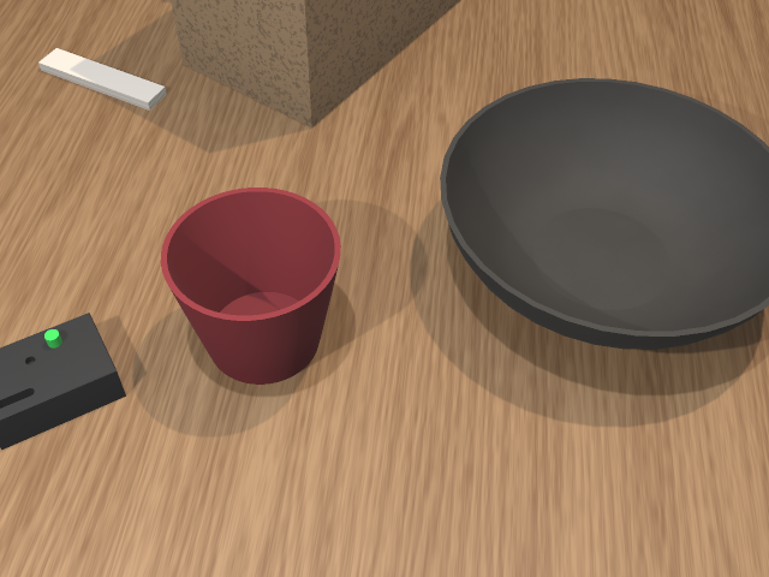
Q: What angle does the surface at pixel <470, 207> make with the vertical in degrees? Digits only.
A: 39
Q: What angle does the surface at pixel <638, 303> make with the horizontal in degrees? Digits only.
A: 3
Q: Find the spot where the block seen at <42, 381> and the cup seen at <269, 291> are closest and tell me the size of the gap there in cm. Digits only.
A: 4.0
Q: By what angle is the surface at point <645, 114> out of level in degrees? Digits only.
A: 63
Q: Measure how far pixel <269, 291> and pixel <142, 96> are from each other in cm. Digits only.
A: 18.5
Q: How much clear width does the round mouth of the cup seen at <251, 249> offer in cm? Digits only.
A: 7.6
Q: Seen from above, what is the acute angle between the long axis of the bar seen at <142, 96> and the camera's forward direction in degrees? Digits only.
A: 64
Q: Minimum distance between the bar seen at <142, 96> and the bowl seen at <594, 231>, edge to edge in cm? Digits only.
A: 21.1
